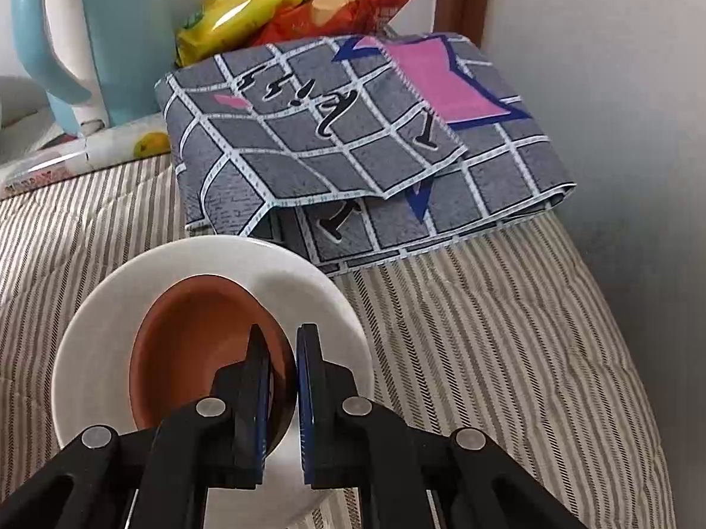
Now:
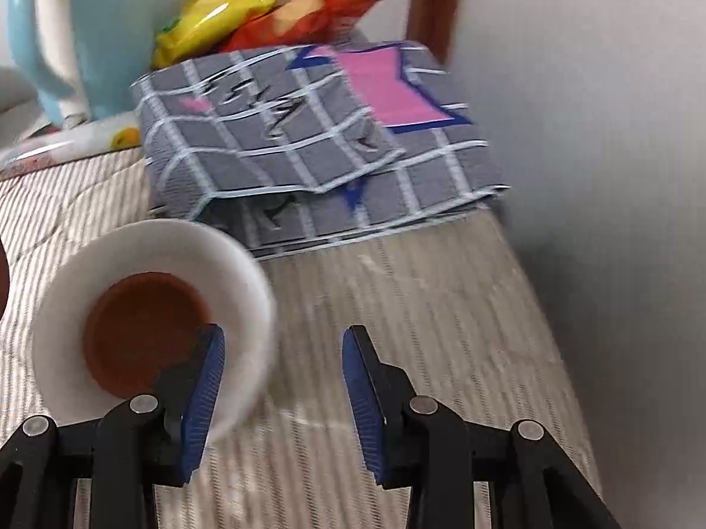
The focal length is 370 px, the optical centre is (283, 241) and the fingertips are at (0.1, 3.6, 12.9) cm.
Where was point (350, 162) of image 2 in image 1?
[415, 162]
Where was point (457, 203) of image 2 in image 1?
[527, 204]
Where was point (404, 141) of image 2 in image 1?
[466, 138]
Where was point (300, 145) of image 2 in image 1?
[358, 145]
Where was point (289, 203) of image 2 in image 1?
[351, 211]
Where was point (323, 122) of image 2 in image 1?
[379, 118]
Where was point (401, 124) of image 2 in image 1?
[460, 119]
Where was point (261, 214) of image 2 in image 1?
[318, 226]
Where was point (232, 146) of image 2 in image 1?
[281, 147]
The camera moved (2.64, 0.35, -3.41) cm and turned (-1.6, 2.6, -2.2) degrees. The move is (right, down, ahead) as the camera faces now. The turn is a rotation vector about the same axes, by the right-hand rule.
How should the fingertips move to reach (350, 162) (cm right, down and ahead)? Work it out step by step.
In image 1: (415, 162)
Lens distortion: too large to triangulate
Depth by eye ≈ 25.5 cm
Right of the camera ≈ 4.8 cm
Down from the camera ≈ -5.6 cm
From the fingertips = (right, down, depth) - fingertips = (4.8, -5.6, 25.5) - (0.1, 3.6, 12.9) = (4.7, -9.2, 12.6) cm
Between the fingers? no
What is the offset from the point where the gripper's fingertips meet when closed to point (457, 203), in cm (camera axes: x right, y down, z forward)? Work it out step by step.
In image 1: (527, 204)
Lens distortion: too large to triangulate
Depth by eye ≈ 24.0 cm
Right of the camera ≈ 12.3 cm
Down from the camera ≈ -2.7 cm
From the fingertips = (right, down, depth) - fingertips = (12.3, -2.7, 24.0) - (0.1, 3.6, 12.9) = (12.2, -6.3, 11.1) cm
Between the fingers? no
